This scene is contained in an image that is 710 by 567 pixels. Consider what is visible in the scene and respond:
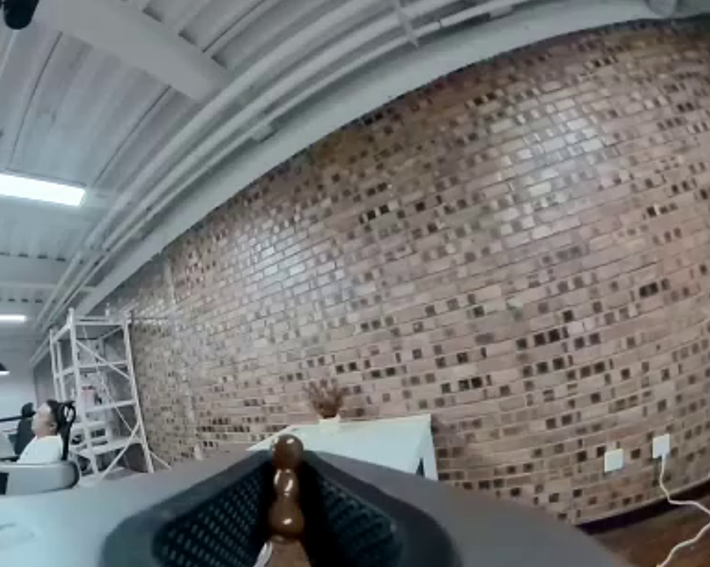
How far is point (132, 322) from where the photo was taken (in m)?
2.31

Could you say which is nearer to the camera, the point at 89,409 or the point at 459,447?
the point at 459,447

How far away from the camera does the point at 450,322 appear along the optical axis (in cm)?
127.3

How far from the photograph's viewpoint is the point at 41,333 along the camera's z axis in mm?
3068

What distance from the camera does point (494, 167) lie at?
4.188 ft

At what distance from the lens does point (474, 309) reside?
4.078ft

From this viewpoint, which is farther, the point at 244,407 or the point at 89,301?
the point at 89,301

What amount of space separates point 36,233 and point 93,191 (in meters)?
1.13

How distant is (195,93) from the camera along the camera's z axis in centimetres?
128.1

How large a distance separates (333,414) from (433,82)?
1815mm

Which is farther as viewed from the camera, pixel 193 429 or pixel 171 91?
pixel 193 429

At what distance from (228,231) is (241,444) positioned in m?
1.52

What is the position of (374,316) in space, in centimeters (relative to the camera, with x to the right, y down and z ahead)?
(9.9, 16.4, 140.5)

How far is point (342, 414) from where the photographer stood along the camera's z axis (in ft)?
4.57

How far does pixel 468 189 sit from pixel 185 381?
231.3cm

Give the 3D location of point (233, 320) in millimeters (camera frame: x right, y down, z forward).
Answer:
(-807, 241, 1742)

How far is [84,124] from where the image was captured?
1.29m

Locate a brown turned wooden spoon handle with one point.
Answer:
(289,492)
